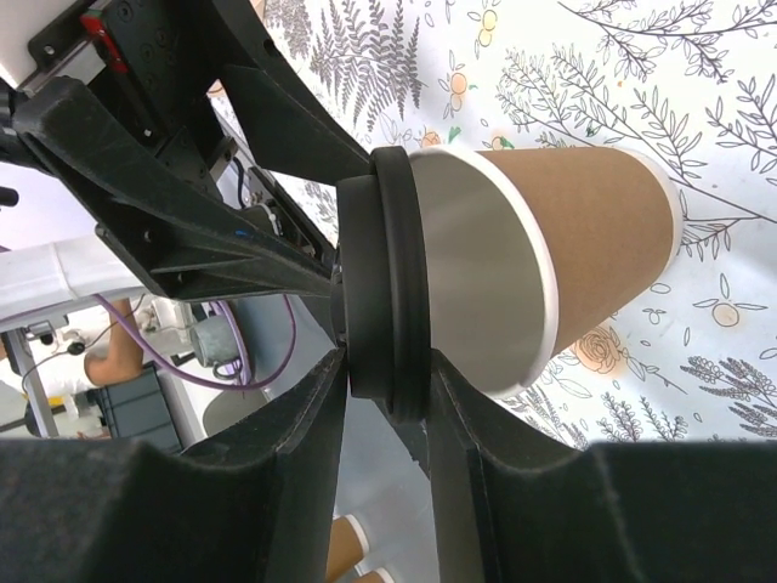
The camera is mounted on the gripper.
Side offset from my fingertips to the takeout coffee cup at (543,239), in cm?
Seen from the wrist camera, the takeout coffee cup at (543,239) is offset from the fingertips by 4.4 centimetres to the right.
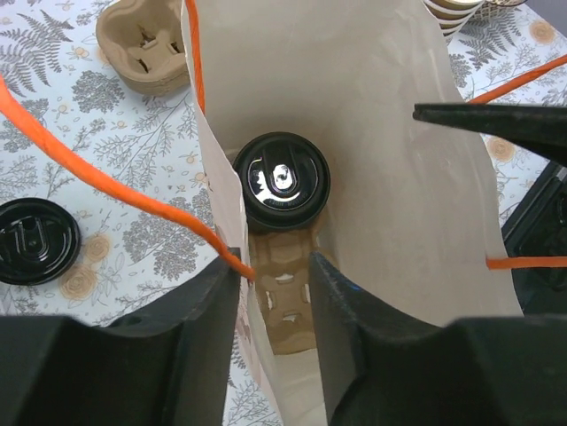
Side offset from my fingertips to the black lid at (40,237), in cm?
Seen from the wrist camera, the black lid at (40,237) is offset from the fingertips by 25.1 centimetres to the left.
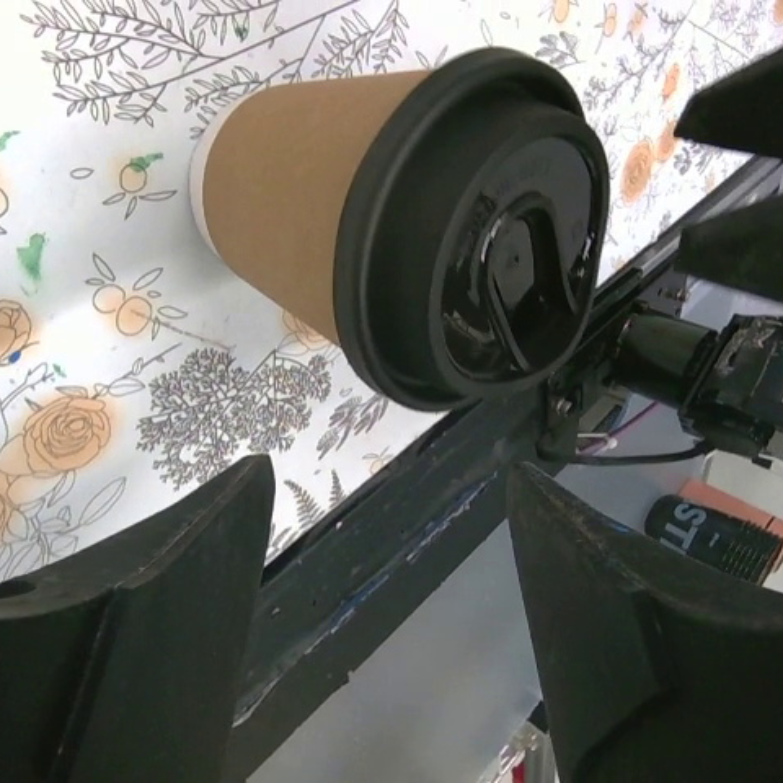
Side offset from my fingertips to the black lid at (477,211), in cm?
Seen from the wrist camera, the black lid at (477,211) is offset from the fingertips by 1.9 centimetres to the right.
